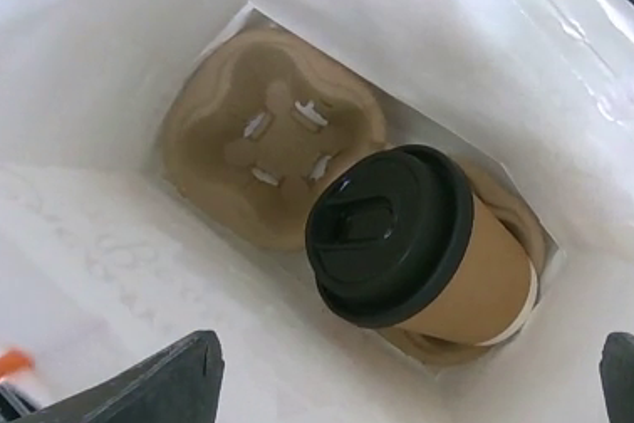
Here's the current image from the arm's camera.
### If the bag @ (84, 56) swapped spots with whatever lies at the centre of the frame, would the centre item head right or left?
left

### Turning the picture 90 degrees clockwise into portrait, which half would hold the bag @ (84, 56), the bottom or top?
top

